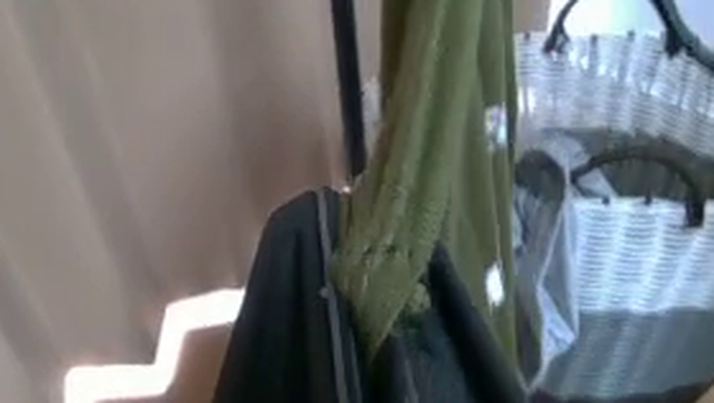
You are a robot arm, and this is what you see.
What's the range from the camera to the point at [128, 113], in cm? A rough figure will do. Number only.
96
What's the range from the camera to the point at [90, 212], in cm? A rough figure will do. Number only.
98
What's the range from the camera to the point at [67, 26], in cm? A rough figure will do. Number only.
86
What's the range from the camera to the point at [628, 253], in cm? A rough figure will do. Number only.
78
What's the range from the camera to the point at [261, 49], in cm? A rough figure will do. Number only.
105
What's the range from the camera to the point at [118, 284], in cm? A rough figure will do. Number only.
106
